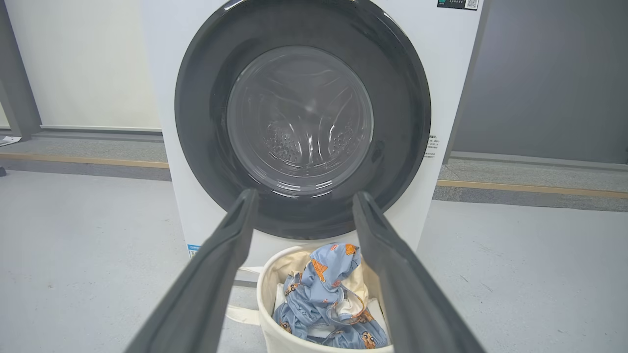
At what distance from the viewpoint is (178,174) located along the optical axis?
0.564m

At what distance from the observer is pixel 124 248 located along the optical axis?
85.7cm

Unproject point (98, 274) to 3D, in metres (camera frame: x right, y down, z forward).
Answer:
(-0.692, 0.334, 0.746)

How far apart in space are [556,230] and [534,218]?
3.78 inches

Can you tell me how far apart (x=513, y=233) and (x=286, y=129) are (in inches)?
42.91

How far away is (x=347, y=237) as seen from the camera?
1.959ft

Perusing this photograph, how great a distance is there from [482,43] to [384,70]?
1208 millimetres

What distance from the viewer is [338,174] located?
535 mm

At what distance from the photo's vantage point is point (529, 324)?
2.077 ft

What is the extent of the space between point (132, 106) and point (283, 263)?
4.839ft

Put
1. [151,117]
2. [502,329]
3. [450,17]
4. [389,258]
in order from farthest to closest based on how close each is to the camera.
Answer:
[151,117] > [502,329] > [450,17] > [389,258]

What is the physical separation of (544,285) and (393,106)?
0.852m

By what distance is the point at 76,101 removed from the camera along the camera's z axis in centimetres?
143.6

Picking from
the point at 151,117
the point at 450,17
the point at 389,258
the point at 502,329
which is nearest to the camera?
the point at 389,258

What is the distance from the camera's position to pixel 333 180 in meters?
0.537

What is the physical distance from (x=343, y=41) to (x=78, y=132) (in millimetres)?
1978

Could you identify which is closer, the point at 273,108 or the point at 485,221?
the point at 273,108

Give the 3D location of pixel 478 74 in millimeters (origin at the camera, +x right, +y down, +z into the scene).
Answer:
(911, -535, 1300)

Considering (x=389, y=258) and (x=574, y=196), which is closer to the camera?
(x=389, y=258)

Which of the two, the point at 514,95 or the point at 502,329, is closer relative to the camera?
the point at 502,329

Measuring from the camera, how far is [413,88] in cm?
41.1

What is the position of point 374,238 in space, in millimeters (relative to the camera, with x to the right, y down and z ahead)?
(19, 21, 76)

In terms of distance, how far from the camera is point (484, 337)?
0.597m
